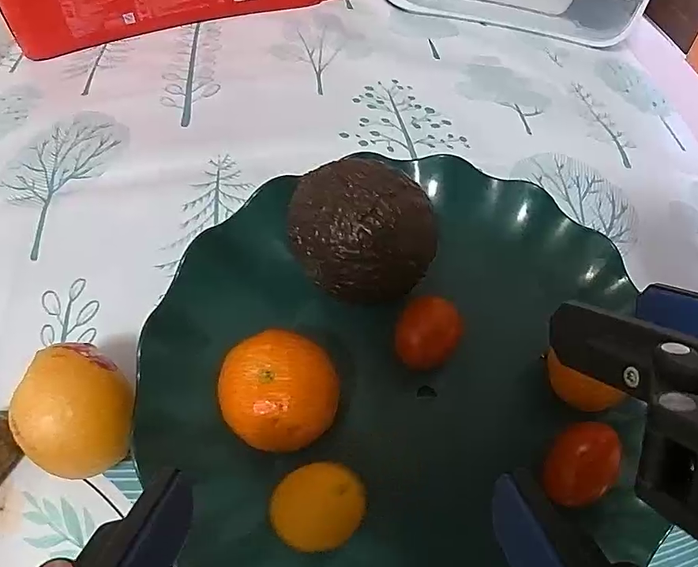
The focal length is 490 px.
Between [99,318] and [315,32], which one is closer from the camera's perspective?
[99,318]

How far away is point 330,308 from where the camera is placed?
216 mm

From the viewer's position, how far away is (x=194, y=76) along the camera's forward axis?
12.58 inches

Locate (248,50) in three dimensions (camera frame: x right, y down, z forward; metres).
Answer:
(-0.075, -0.182, 0.339)

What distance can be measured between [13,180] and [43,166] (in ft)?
0.078

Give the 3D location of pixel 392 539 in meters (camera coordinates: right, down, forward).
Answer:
(0.017, 0.097, 0.167)

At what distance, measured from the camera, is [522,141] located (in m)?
0.299

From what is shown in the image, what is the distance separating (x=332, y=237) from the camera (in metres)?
0.185

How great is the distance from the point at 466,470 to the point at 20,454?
7.90 inches

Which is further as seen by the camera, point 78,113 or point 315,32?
point 315,32

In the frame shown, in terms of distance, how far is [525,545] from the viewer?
0.087 metres

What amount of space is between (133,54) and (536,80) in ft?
1.052

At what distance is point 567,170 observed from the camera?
0.290 m

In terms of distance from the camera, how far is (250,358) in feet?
0.556

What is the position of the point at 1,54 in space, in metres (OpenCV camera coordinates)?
(-0.347, -0.251, 0.363)

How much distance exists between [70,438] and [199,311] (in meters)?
0.077

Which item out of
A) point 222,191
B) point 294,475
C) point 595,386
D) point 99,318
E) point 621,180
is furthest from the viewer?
point 621,180

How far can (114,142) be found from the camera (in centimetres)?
28.2

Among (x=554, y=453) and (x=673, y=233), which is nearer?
(x=554, y=453)

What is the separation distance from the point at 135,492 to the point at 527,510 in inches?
6.31

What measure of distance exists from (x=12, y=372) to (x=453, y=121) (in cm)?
29.8

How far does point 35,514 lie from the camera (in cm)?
16.6

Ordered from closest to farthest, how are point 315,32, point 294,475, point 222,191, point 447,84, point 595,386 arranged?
point 294,475, point 595,386, point 222,191, point 447,84, point 315,32
